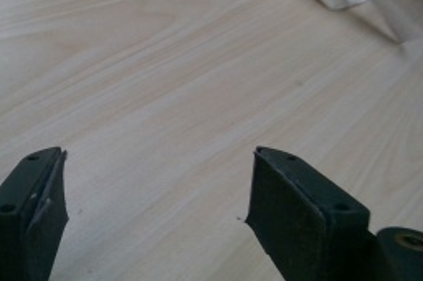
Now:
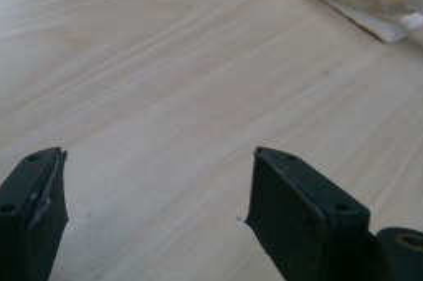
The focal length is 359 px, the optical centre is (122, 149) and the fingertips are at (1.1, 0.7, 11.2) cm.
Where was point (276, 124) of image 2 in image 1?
[254, 130]
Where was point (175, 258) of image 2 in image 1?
[165, 254]
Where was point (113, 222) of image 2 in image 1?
[104, 218]
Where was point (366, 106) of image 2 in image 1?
[335, 114]
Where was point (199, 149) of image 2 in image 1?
[184, 151]
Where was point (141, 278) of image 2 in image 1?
[134, 273]
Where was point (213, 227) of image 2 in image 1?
[197, 225]
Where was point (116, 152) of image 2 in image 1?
[106, 153]
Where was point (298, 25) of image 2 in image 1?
[274, 38]
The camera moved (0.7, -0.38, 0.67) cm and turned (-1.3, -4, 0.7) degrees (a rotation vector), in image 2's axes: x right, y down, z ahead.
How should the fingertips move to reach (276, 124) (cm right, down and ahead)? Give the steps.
Match in image 1: (254, 130)
Lens distortion: small
With the camera's turn undone = (254, 130) rotated by (1.3, 4, -0.7) degrees = (283, 119)
Shift in x = 283 - 276 = 7 px, too small to triangulate
Depth ≈ 19.1 cm
Right of the camera = (x - centre x) * depth / focal length = (276 - 122) * 19.1 / 359 = 8.2 cm
Down from the camera = (y - centre y) * depth / focal length = (124 - 149) * 19.1 / 359 = -1.3 cm
From the fingertips = (right, down, depth) - fingertips = (8.2, -1.3, 19.1) - (1.1, 0.7, 11.2) = (7.1, -2.0, 7.9) cm
If I closed now, would that point be between the fingertips? no
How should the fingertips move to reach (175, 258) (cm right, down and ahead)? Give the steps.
Match in image 1: (165, 254)
Lens distortion: small, but the point shifts too little to triangulate reliably
Depth ≈ 14.2 cm
Right of the camera = (x - centre x) * depth / focal length = (175 - 122) * 14.2 / 359 = 2.1 cm
Down from the camera = (y - centre y) * depth / focal length = (258 - 149) * 14.2 / 359 = 4.3 cm
From the fingertips = (right, down, depth) - fingertips = (2.1, 4.3, 14.2) - (1.1, 0.7, 11.2) = (1.0, 3.6, 3.0) cm
If I closed now, would that point be between the fingertips? no
